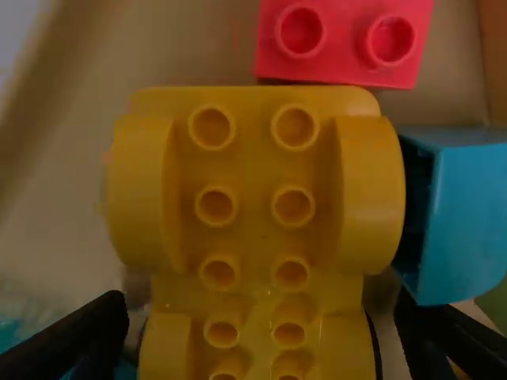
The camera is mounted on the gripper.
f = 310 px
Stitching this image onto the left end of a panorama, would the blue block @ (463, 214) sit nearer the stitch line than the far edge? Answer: yes
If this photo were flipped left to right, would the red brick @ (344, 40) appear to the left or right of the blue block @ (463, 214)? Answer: right
